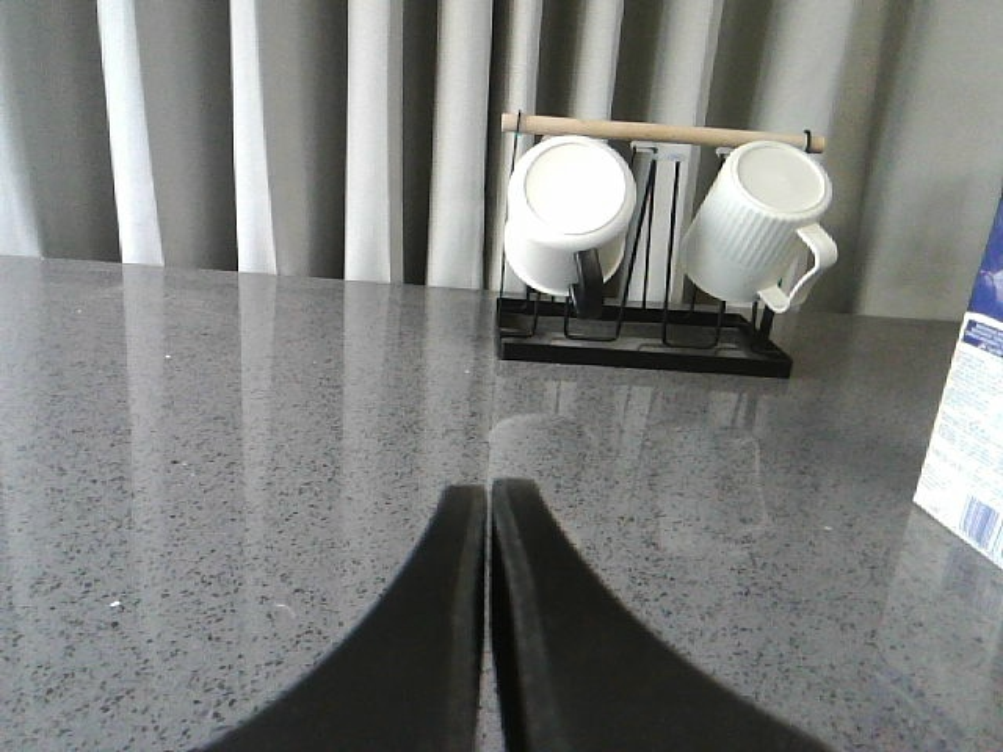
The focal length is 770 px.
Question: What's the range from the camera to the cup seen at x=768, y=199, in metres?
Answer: 0.523 metres

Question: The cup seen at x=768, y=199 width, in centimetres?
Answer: 9.7 centimetres

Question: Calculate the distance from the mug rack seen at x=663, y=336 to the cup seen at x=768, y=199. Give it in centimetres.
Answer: 14.5 centimetres

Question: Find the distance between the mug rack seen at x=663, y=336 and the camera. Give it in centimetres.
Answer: 62.4 centimetres

